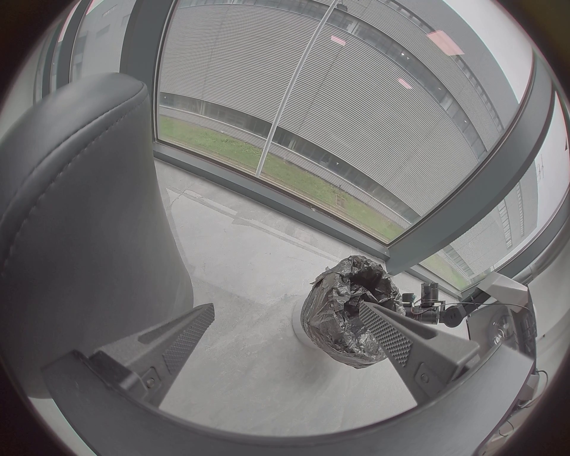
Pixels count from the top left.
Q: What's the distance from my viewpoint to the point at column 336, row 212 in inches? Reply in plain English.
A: The depth of the point at column 336, row 212 is 27.5 in.
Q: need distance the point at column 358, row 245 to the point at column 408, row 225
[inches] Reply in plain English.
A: Straight-line distance, the point at column 358, row 245 to the point at column 408, row 225: 11.2 in.
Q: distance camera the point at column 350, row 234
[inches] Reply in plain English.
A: Relative to the camera, the point at column 350, row 234 sits at a depth of 27.9 in.
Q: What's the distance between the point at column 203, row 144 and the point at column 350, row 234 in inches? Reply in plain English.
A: In the real scene, the point at column 203, row 144 and the point at column 350, row 234 are separated by 30.9 in, point to point.
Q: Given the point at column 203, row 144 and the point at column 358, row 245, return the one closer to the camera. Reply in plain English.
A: Of the point at column 203, row 144 and the point at column 358, row 245, nearest the camera position is the point at column 203, row 144.
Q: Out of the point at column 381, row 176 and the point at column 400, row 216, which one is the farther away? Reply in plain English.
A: Depth comparison of the point at column 381, row 176 and the point at column 400, row 216: the farther is the point at column 400, row 216.
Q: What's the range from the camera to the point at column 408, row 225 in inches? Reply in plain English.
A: The point at column 408, row 225 appears at a camera distance of 25.6 in.
